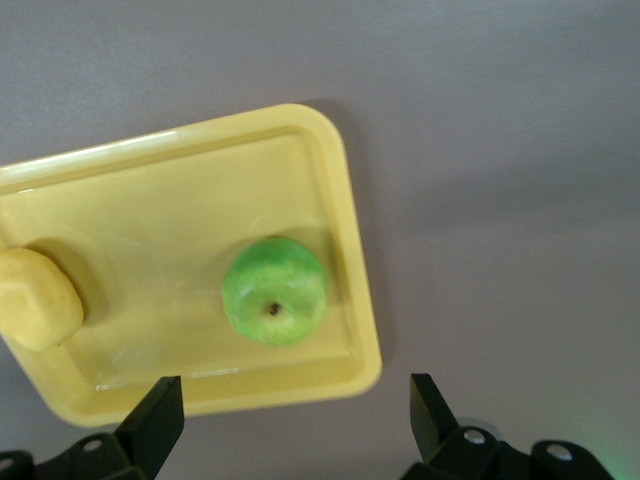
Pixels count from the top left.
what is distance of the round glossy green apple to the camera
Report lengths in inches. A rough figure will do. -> ~11 inches
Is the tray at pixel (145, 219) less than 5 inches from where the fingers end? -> no
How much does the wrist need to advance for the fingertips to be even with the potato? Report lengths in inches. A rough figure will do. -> ~6 inches
